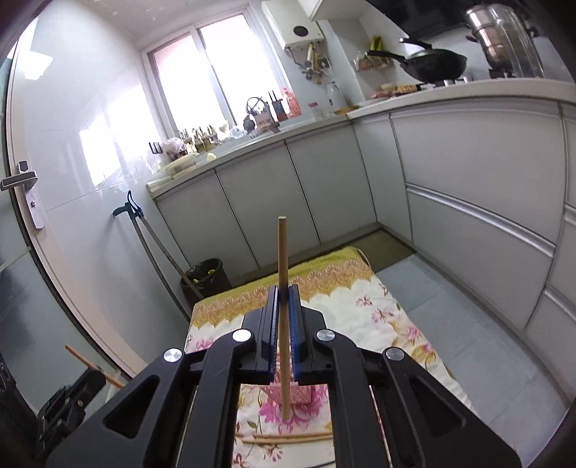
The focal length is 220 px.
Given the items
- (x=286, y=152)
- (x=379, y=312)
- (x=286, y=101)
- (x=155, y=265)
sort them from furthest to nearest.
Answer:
1. (x=286, y=101)
2. (x=286, y=152)
3. (x=155, y=265)
4. (x=379, y=312)

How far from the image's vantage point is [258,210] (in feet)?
4.010

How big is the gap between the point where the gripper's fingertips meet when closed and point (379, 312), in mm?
437

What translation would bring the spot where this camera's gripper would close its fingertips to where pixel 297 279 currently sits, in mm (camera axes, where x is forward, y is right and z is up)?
(579, 42, -98)

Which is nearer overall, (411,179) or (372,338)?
(372,338)

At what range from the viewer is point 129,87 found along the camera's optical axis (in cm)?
104.2

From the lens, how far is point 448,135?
0.493 metres

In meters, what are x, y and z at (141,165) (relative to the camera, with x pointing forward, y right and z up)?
(1.067, -0.843, 0.427)

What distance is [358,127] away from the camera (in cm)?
105.5

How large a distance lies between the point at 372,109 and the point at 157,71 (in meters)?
1.866

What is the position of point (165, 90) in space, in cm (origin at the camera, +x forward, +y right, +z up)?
(142.7, -105.0, 129.6)

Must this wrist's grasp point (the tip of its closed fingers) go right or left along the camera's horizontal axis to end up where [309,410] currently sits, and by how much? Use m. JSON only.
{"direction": "right", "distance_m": 0.047}

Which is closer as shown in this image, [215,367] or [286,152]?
[215,367]

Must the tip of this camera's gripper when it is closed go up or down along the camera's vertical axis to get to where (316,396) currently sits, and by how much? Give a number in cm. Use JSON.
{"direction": "down", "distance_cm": 26.9}

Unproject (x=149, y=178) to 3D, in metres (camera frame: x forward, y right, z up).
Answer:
(1.129, -0.809, 0.357)

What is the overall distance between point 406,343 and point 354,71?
1594 mm

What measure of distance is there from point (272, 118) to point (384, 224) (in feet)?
3.571

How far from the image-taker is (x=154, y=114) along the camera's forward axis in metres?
1.456

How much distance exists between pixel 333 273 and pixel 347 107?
131.1 cm

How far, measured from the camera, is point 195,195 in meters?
1.138

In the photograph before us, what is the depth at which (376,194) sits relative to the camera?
48.09 inches

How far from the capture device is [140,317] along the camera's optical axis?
67.0 cm

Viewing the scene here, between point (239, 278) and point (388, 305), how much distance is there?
3.418 ft

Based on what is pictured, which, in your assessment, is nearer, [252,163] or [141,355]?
[141,355]

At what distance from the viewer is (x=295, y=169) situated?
3.828ft

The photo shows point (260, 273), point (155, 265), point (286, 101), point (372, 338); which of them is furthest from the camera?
point (286, 101)

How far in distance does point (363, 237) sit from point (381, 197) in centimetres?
31.4
